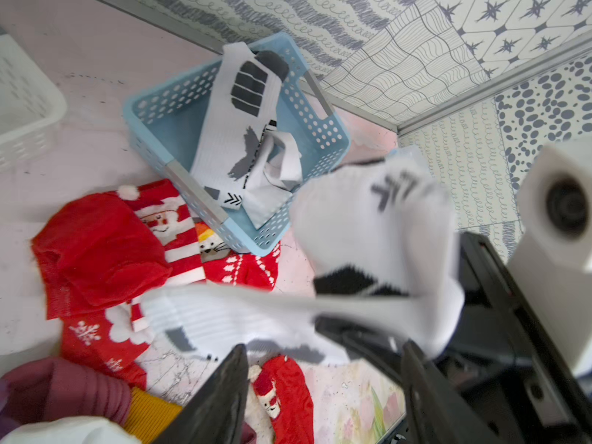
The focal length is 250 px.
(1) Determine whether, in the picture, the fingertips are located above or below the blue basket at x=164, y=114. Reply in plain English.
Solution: The fingertips appear below the blue basket at x=164, y=114 in the picture.
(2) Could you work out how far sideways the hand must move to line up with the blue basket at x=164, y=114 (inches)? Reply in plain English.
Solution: To line the gripper up with the blue basket at x=164, y=114, it needs to move 8.1 inches to the left.
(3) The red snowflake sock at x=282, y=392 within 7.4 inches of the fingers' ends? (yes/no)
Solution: no
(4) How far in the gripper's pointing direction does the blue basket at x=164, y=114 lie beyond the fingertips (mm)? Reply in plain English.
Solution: Depth-wise, along the approach, the blue basket at x=164, y=114 lies in front of the fingers by 275 millimetres.
